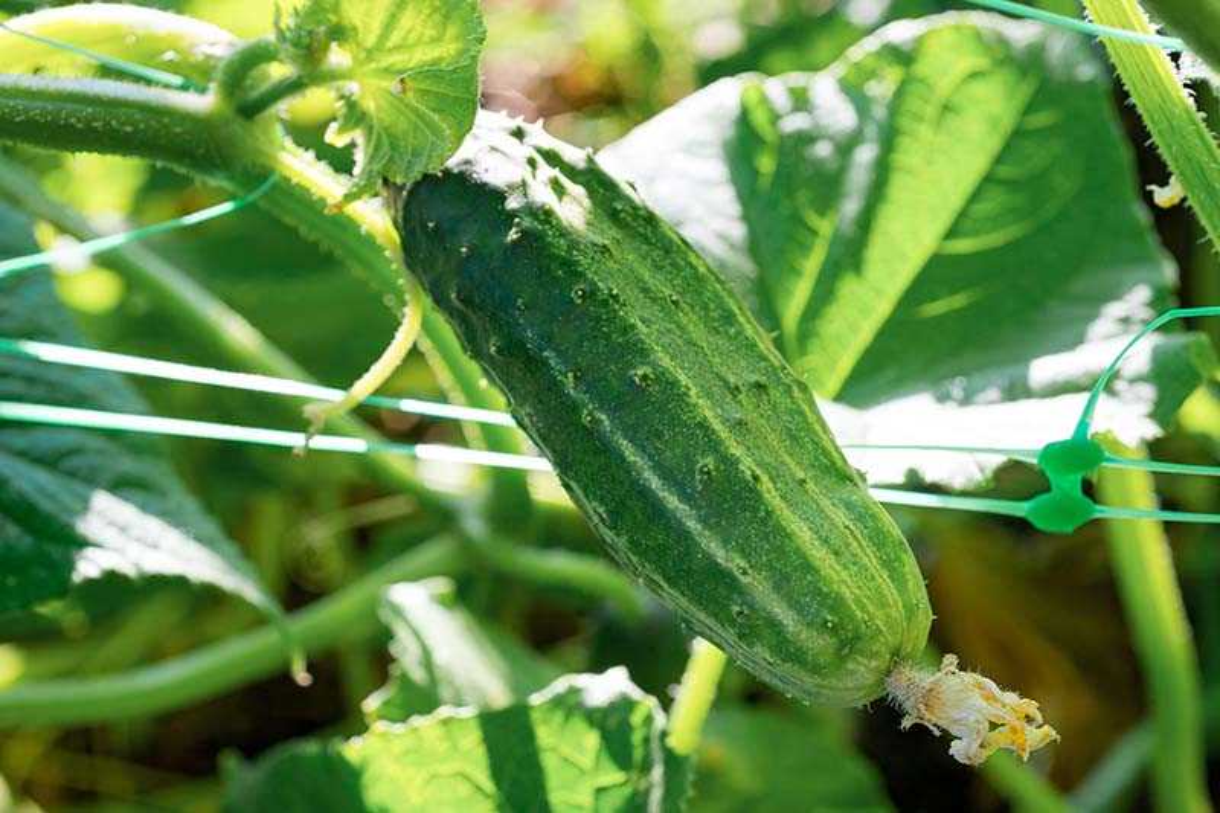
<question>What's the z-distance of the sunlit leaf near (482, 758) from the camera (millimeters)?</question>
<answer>Approx. 501 millimeters.</answer>
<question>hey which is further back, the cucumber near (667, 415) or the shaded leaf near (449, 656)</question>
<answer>The shaded leaf.</answer>
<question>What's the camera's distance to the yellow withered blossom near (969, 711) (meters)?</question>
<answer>Approx. 0.409 meters.</answer>
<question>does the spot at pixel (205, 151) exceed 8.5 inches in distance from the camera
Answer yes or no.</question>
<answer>Yes.</answer>
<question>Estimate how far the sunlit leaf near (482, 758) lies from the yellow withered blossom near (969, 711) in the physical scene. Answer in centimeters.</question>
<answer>Approx. 12.3 centimeters.</answer>
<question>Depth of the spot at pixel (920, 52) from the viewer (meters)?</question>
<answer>Approx. 0.565 meters.</answer>
